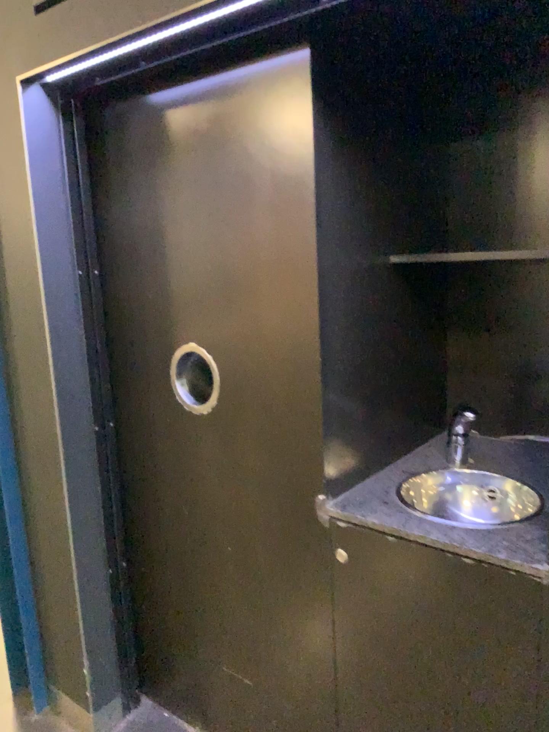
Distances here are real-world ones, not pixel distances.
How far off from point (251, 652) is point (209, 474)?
49 centimetres

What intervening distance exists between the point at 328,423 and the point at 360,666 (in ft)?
1.87

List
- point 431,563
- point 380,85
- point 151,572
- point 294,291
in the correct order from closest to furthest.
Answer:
point 431,563 < point 294,291 < point 380,85 < point 151,572

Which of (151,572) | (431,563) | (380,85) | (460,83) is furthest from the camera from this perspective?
(151,572)

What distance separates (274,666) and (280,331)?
885 mm

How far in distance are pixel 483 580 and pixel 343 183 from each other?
2.83 ft

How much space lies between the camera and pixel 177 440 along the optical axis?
169 centimetres

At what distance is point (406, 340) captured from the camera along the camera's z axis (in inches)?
64.5

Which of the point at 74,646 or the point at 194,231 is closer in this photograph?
the point at 194,231

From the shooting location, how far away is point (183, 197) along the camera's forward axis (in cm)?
152

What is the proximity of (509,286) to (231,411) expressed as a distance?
85 centimetres

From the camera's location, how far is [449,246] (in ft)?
5.77

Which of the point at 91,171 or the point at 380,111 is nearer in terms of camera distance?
the point at 380,111

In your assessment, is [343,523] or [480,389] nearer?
[343,523]

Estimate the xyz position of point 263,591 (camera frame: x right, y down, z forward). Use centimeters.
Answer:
(-3, 60, 158)

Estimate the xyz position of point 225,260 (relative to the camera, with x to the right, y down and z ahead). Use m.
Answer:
(-0.11, -0.23, 1.47)

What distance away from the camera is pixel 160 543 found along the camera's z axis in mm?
1815

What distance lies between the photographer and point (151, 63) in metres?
1.35

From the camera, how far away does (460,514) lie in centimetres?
148

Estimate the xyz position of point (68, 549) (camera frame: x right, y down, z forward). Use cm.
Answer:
(-58, 54, 174)

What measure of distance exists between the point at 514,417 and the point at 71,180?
54.9 inches

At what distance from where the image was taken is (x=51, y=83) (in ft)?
4.91

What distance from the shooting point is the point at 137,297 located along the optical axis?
1.70 metres
